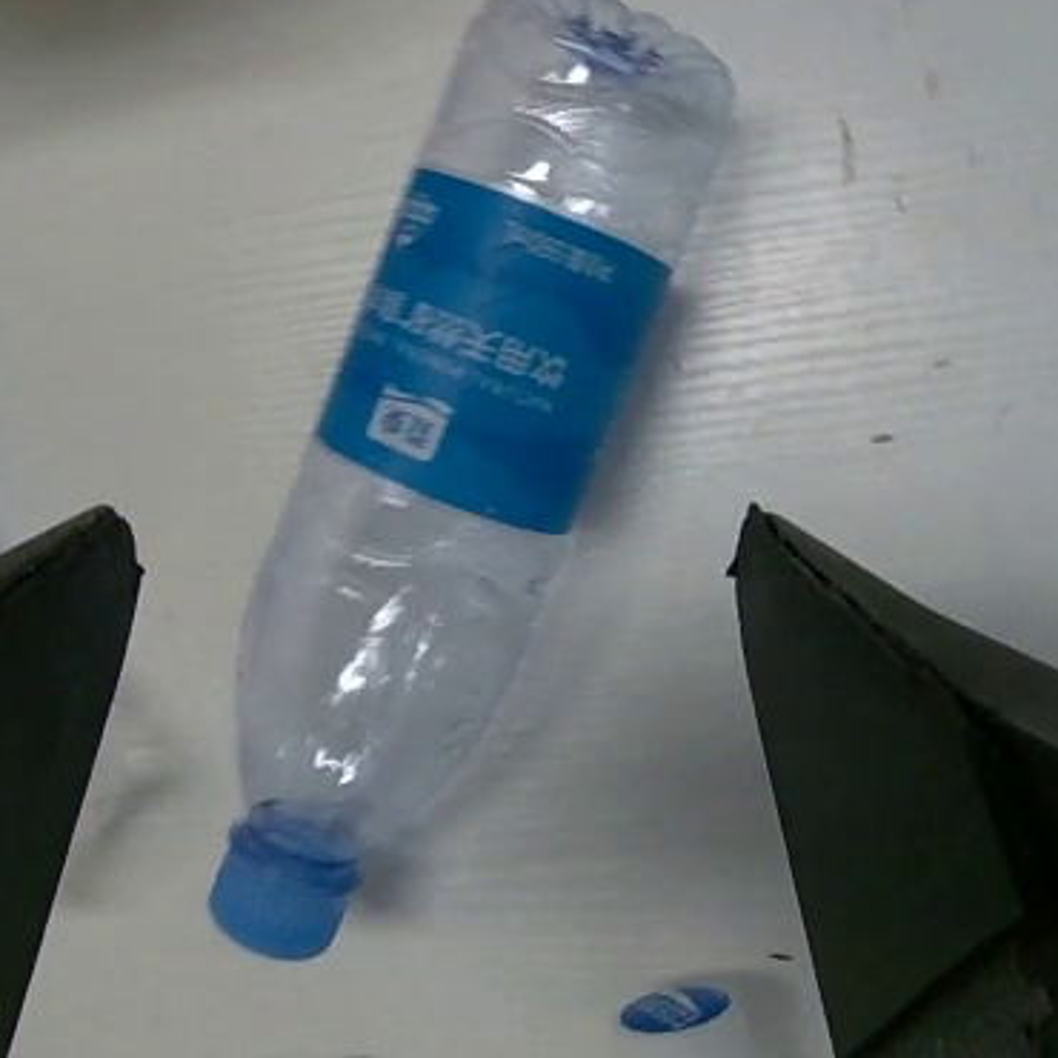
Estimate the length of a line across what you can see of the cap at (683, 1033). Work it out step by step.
True size ≈ 3.0 cm
Edge pixels: (621, 1033), (747, 1033)
Size in the image = 747 − 621 = 126 px
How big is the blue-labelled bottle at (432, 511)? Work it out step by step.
True size ≈ 22.2 cm
Edge pixels: (263, 950), (627, 9)
Size in the image = √((627 − 263)² + (950 − 9)²) = 1009 px
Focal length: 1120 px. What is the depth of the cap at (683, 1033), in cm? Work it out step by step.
Depth = focal length × true size ÷ size in the image = 1120 × 3.0 ÷ 126 = 26.7 cm
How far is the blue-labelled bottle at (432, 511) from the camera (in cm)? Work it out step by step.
Depth = focal length × true size ÷ size in the image = 1120 × 22.2 ÷ 1009 = 24.6 cm
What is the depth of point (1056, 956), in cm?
6.7
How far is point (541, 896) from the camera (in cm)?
27.9
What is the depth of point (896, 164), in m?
0.26
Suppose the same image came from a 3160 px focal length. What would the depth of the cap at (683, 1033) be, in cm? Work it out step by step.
Depth = focal length × true size ÷ size in the image = 3160 × 3.0 ÷ 126 = 75.2 cm
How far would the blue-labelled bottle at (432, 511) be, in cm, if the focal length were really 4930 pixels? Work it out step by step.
Depth = focal length × true size ÷ size in the image = 4930 × 22.2 ÷ 1009 = 108.5 cm
